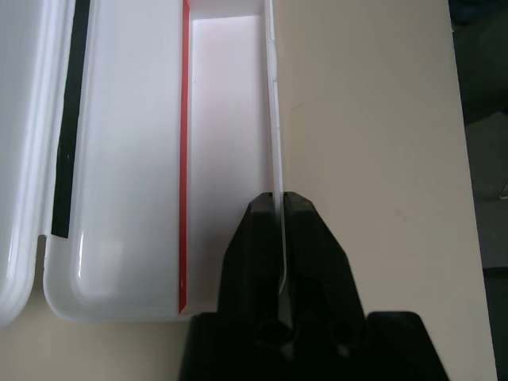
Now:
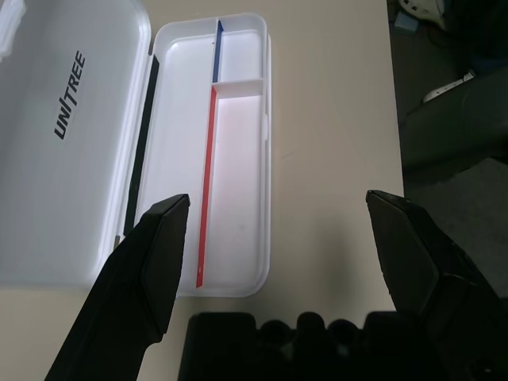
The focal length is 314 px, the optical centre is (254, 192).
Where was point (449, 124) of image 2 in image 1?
[462, 71]
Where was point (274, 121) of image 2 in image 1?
[278, 52]
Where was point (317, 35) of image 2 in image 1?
out of view
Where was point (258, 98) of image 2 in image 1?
[253, 19]
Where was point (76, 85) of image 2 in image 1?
out of view
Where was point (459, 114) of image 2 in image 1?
[475, 59]
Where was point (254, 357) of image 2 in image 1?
on the gripper
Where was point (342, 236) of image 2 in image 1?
[391, 220]
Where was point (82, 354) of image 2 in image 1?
on the gripper
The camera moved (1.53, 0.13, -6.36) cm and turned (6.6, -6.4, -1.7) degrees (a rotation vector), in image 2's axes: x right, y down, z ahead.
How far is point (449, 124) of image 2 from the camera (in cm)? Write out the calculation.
In image 1: (462, 71)
Lens distortion: small
Corrected for the turn = (462, 71) rotated by (-6.6, 6.4, 1.7) degrees = (511, 110)
Shift in x = 511 - 449 = 62 px
Pixels from centre = 511 - 254 = 257 px
Depth = (focal length * move right - pixels from centre * move ahead) / shift = (314 * 1.53 - 257 * (-6.36)) / 62 = (480.42 - (-1634.52)) / 62 = 2114.94 / 62 = 34.1 cm
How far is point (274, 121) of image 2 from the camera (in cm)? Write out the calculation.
In image 1: (278, 52)
Lens distortion: small
Corrected for the turn = (278, 52) rotated by (-6.6, 6.4, 1.7) degrees = (315, 93)
Shift in x = 315 - 274 = 41 px
Pixels from centre = 315 - 254 = 61 px
Depth = (focal length * move right - pixels from centre * move ahead) / shift = (314 * 1.53 - 61 * (-6.36)) / 41 = (480.42 - (-387.96)) / 41 = 868.38 / 41 = 21.2 cm
